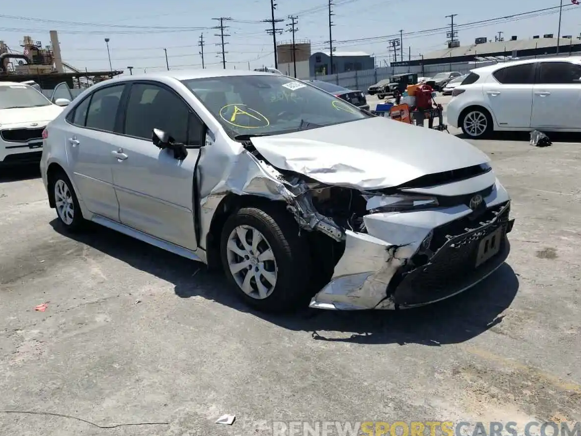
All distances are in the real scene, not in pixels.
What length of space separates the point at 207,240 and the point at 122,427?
156cm

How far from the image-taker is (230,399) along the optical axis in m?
2.74

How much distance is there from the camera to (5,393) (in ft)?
9.46

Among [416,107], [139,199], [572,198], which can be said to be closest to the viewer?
[139,199]

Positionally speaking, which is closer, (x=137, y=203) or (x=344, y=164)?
(x=344, y=164)

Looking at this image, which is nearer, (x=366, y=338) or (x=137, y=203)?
(x=366, y=338)

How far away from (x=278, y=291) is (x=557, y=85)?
871 cm

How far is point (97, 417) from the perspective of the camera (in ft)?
8.64

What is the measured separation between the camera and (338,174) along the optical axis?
3.20 meters

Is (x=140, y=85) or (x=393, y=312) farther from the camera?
(x=140, y=85)

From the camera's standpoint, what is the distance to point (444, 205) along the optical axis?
3186 mm

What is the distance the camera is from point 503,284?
395 centimetres

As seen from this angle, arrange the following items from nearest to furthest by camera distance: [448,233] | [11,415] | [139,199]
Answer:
[11,415] < [448,233] < [139,199]

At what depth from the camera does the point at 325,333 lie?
3349 mm

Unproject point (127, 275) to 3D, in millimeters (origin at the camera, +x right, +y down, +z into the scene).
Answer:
(-1426, 504, 4528)

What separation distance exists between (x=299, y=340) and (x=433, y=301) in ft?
2.81

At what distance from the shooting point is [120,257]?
4.98 metres

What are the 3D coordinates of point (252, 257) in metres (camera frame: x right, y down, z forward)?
(-0.26, 0.27, 3.55)

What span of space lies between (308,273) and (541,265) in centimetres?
211

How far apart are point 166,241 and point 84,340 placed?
108cm

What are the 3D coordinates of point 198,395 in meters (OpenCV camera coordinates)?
(-0.49, 0.95, 2.78)

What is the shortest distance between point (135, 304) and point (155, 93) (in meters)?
1.74

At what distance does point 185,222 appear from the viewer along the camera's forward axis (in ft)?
13.0
